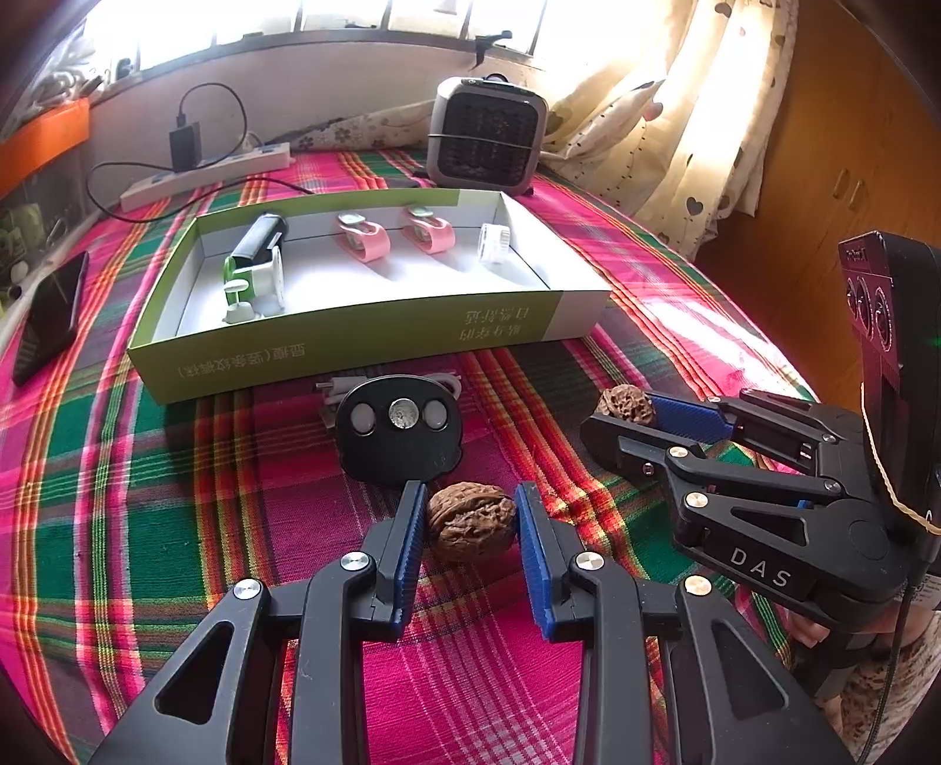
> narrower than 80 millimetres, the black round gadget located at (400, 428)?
Yes.
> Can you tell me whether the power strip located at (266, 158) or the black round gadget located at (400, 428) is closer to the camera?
The black round gadget.
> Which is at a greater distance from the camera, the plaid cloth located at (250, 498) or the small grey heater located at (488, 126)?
The small grey heater.
